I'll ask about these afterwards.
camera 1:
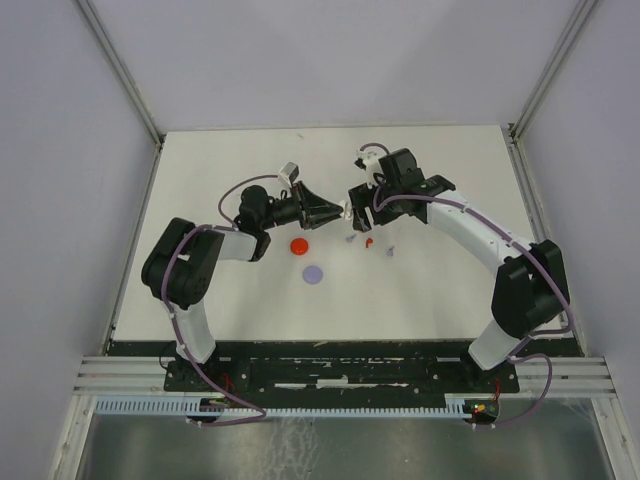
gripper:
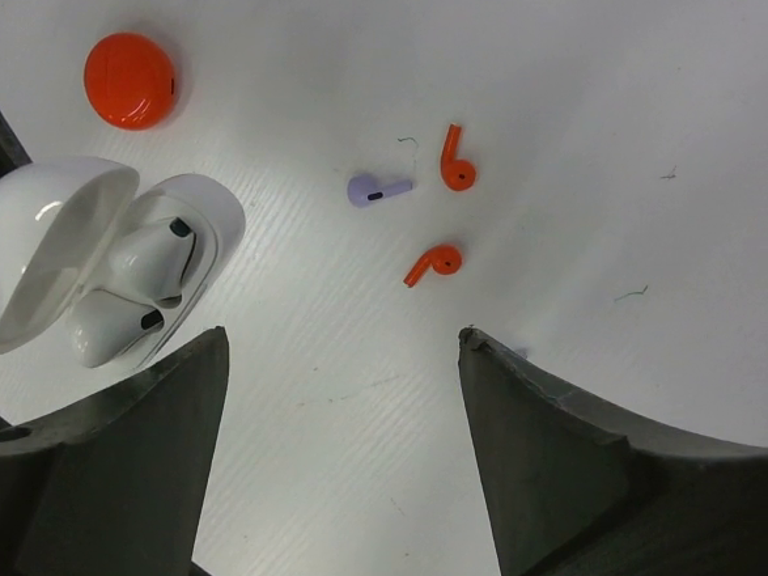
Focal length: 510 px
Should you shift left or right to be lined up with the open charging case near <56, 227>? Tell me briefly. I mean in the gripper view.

Relative to my fingers, the open charging case near <56, 227> is on my left.

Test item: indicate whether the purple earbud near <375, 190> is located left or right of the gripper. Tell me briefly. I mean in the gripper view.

Relative to the end effector, the purple earbud near <375, 190> falls on the right.

